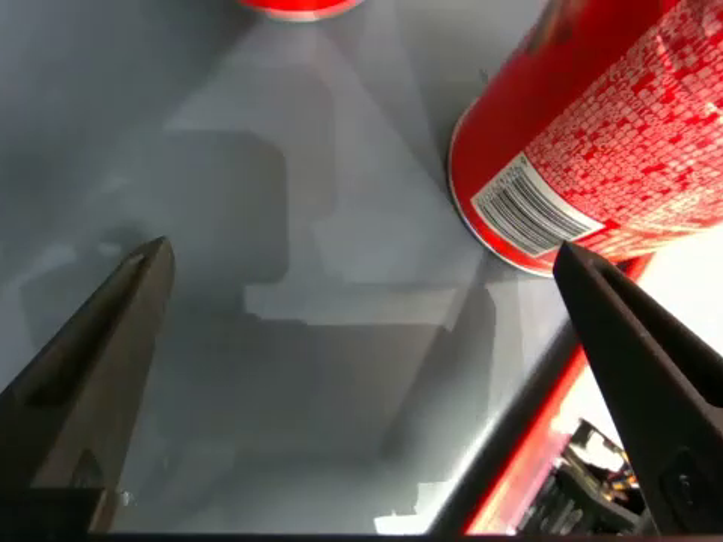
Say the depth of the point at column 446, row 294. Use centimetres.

15.0cm

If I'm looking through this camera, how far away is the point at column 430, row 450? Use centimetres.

14.0cm

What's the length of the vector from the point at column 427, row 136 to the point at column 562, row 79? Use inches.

2.5in

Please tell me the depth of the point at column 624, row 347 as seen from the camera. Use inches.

4.0in

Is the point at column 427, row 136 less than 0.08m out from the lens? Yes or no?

No

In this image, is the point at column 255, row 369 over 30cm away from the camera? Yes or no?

No

